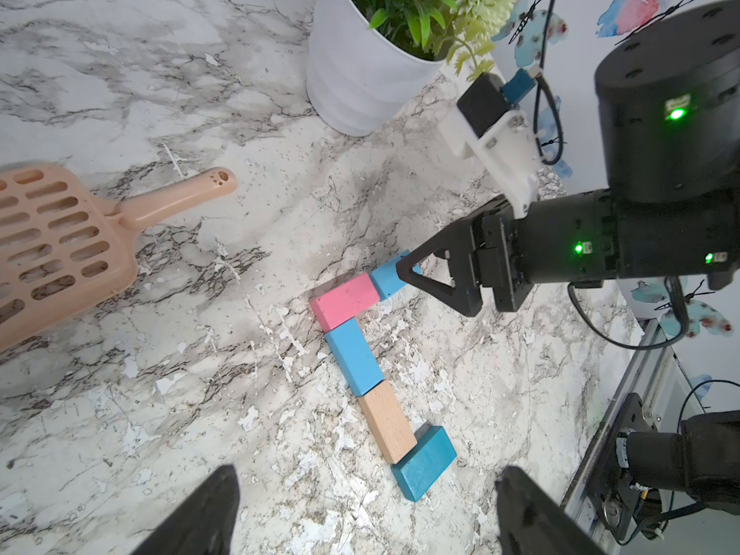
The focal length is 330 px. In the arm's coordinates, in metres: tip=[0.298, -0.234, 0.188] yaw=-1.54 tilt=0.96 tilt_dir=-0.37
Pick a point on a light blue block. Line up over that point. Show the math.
Light blue block: pixel (418, 470)
Where the gripper would land: (249, 453)
Offset right in the picture ≈ 0.140 m
Offset up in the picture ≈ -0.016 m
Picture right, in the arm's axes = (cos(yaw), sin(yaw)) = (cos(-1.54), sin(-1.54)) = (0.031, -1.000)
Picture up, in the arm's axes = (-sin(yaw), cos(yaw)) = (1.000, 0.031)
Move = offset right × picture right + offset up × picture up = 0.140 × (0.031, -1.000) + (-0.016) × (1.000, 0.031) = (-0.012, -0.140) m
New position = tip + move = (0.298, -0.234) + (-0.012, -0.140) = (0.286, -0.374) m
Length of the move = √((-0.012)² + (-0.140)²) = 0.141 m
Lined up already (within 0.02 m)? 0.141 ≥ 0.02, so no
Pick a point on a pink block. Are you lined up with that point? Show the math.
Pink block: pixel (353, 295)
Where the gripper would land: (249, 453)
Offset right in the picture ≈ 0.073 m
Offset up in the picture ≈ 0.121 m
Picture right, in the arm's axes = (cos(yaw), sin(yaw)) = (cos(-1.54), sin(-1.54)) = (0.031, -1.000)
Picture up, in the arm's axes = (-sin(yaw), cos(yaw)) = (1.000, 0.031)
Move = offset right × picture right + offset up × picture up = 0.073 × (0.031, -1.000) + 0.121 × (1.000, 0.031) = (0.123, -0.069) m
New position = tip + move = (0.298, -0.234) + (0.123, -0.069) = (0.421, -0.303) m
Length of the move = √(0.123² + (-0.069)²) = 0.141 m
Lined up (within 0.02 m)? 0.141 ≥ 0.02, so no
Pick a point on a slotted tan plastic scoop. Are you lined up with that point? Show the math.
Slotted tan plastic scoop: pixel (15, 251)
Where the gripper would land: (249, 453)
Offset right in the picture ≈ -0.149 m
Offset up in the picture ≈ 0.105 m
Picture right, in the arm's axes = (cos(yaw), sin(yaw)) = (cos(-1.54), sin(-1.54)) = (0.031, -1.000)
Picture up, in the arm's axes = (-sin(yaw), cos(yaw)) = (1.000, 0.031)
Move = offset right × picture right + offset up × picture up = -0.149 × (0.031, -1.000) + 0.105 × (1.000, 0.031) = (0.100, 0.152) m
New position = tip + move = (0.298, -0.234) + (0.100, 0.152) = (0.398, -0.082) m
Length of the move = √(0.100² + 0.152²) = 0.182 m
Lined up (within 0.02 m)? 0.182 ≥ 0.02, so no
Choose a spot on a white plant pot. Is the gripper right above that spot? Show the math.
White plant pot: pixel (366, 78)
Where the gripper would land: (249, 453)
Offset right in the picture ≈ 0.048 m
Offset up in the picture ≈ 0.287 m
Picture right, in the arm's axes = (cos(yaw), sin(yaw)) = (cos(-1.54), sin(-1.54)) = (0.031, -1.000)
Picture up, in the arm's axes = (-sin(yaw), cos(yaw)) = (1.000, 0.031)
Move = offset right × picture right + offset up × picture up = 0.048 × (0.031, -1.000) + 0.287 × (1.000, 0.031) = (0.288, -0.039) m
New position = tip + move = (0.298, -0.234) + (0.288, -0.039) = (0.586, -0.273) m
Length of the move = √(0.288² + (-0.039)²) = 0.291 m
Lined up (within 0.02 m)? 0.291 ≥ 0.02, so no
